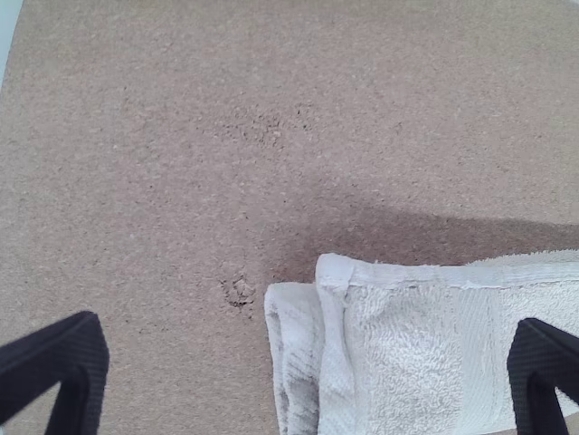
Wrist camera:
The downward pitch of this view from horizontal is 78 degrees.
